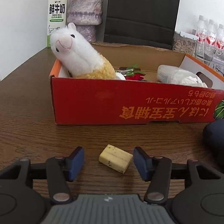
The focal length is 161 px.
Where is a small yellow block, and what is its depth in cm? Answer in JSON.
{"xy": [115, 158], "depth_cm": 16.4}
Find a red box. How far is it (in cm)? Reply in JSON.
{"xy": [132, 104], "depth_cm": 20.5}
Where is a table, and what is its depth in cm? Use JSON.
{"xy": [9, 121], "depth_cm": 20.6}
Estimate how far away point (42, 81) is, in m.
0.317
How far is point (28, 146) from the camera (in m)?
0.176
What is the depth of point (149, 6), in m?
0.471
